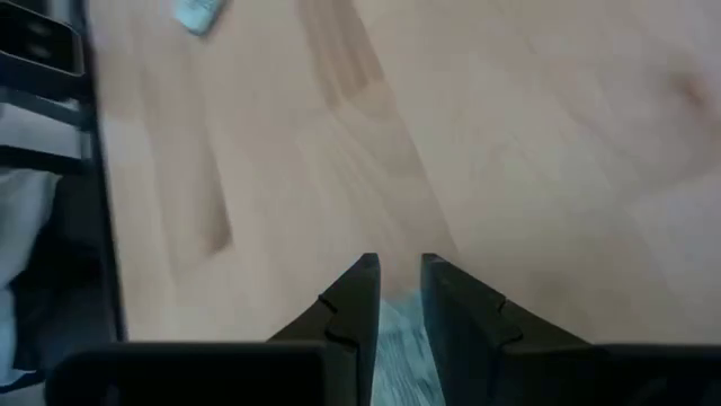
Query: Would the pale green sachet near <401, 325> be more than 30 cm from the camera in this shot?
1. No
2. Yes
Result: 1
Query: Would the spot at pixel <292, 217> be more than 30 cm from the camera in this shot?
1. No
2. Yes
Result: 1
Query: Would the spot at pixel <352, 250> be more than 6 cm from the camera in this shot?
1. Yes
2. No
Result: 1
